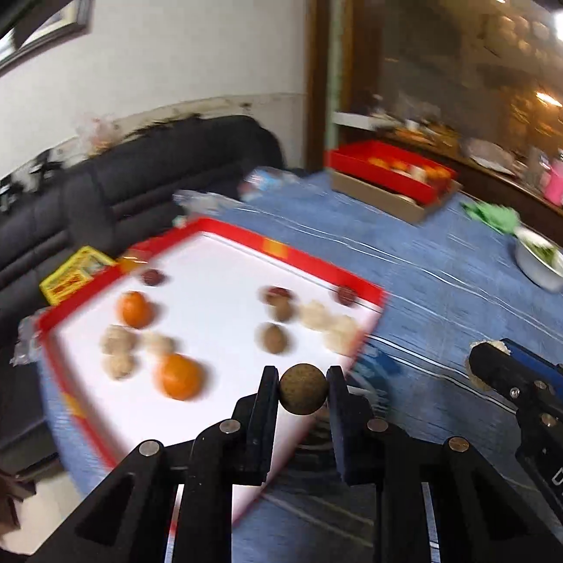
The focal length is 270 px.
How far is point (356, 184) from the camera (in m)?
0.464
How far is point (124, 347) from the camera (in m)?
0.190
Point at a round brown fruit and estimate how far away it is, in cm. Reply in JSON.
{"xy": [304, 389], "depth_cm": 10.8}
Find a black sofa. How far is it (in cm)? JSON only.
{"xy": [79, 208], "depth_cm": 72.6}
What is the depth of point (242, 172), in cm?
113.1
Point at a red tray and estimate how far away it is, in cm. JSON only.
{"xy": [317, 264], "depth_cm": 28.9}
